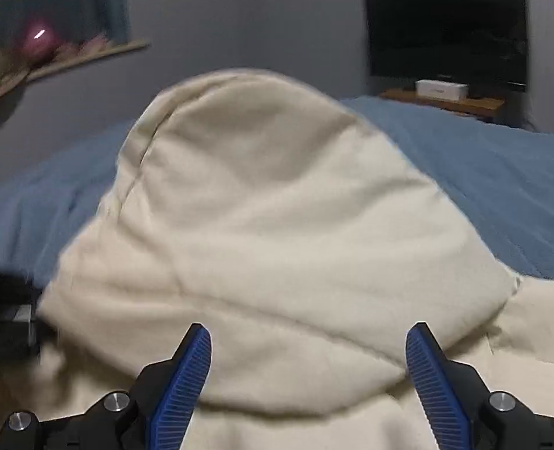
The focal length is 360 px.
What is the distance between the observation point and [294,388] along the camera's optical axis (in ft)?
0.567

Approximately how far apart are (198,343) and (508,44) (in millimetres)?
1479

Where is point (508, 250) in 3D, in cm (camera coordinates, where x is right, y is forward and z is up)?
(22.7, 30.2, -2.3)

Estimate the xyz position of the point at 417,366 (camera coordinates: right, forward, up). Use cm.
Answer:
(4.3, 10.0, -4.4)

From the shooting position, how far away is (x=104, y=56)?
1605 millimetres

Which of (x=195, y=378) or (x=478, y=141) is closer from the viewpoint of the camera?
(x=195, y=378)

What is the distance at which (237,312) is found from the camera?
0.189 meters

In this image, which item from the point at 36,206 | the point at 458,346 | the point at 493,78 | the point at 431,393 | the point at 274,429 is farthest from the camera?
the point at 493,78

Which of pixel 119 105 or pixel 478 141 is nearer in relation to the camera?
pixel 478 141

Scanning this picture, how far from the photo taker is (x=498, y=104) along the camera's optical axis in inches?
44.08

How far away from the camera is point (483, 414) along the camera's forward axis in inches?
2.53

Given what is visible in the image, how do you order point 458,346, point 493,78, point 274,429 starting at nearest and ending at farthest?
point 274,429
point 458,346
point 493,78

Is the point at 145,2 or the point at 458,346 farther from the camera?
the point at 145,2

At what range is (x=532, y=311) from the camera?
0.204 metres

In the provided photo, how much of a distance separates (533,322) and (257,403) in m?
0.194

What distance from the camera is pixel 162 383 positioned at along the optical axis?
0.084 meters

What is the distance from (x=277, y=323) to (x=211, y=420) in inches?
2.66

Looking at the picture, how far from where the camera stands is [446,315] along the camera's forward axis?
0.625 feet

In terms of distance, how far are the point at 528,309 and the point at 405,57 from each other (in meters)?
1.434

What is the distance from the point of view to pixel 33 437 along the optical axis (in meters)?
0.059

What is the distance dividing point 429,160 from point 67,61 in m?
1.806

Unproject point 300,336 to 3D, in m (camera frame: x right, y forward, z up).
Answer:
(0.012, 0.183, -0.058)

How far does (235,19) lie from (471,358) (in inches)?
92.92
